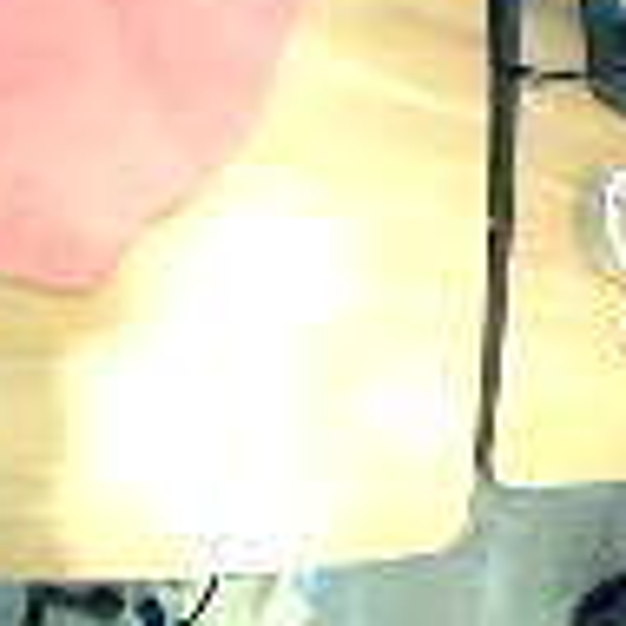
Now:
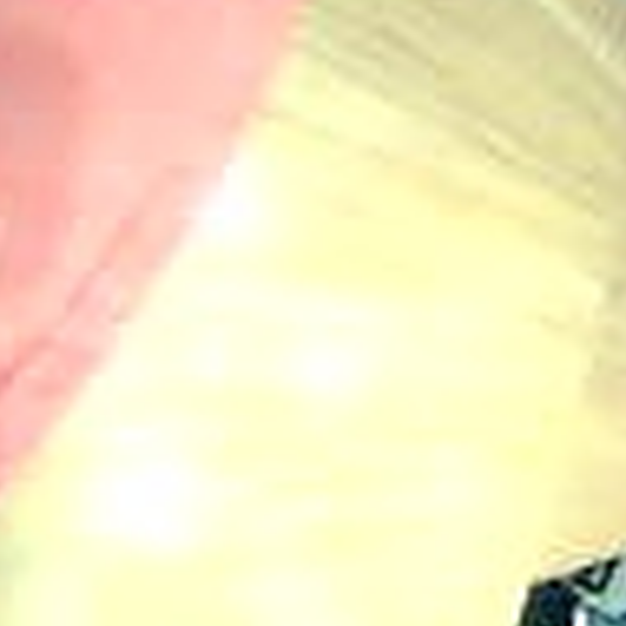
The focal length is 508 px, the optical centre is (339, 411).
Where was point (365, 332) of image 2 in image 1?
[308, 287]
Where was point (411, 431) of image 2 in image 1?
[344, 335]
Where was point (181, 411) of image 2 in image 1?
[225, 322]
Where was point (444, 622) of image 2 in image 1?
[397, 461]
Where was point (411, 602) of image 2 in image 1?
[367, 439]
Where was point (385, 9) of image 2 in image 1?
[295, 141]
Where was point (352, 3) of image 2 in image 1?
[278, 144]
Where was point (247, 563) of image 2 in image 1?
[262, 395]
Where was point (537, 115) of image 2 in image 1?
[398, 165]
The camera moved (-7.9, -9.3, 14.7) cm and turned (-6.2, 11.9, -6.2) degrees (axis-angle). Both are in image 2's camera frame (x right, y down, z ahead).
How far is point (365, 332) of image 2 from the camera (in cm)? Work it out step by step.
In image 1: (308, 287)
Lens distortion: small
Without the rotation = (308, 287) rotated by (6.2, -11.9, 6.2) degrees = (214, 213)
Shift in x = 214 − 365 = -151 px
Pixels from centre = 214 − 339 = -125 px
Depth = (focal length × move right − pixels from centre × move ahead) / shift = (508 × (-7.9) − (-125) × 14.7) / (-151) = (-4013.2 − (-1837.5)) / (-151) = -2175.7 / (-151) = 14.4 cm
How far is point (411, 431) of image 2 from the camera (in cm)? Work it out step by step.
In image 1: (344, 335)
Lens distortion: small
Without the rotation = (344, 335) rotated by (6.2, -11.9, 6.2) degrees = (248, 271)
Shift in x = 248 − 411 = -163 px
Pixels from centre = 248 − 339 = -91 px
Depth = (focal length × move right − pixels from centre × move ahead) / shift = (508 × (-7.9) − (-91) × 14.7) / (-163) = (-4013.2 − (-1337.7)) / (-163) = -2675.5 / (-163) = 16.4 cm
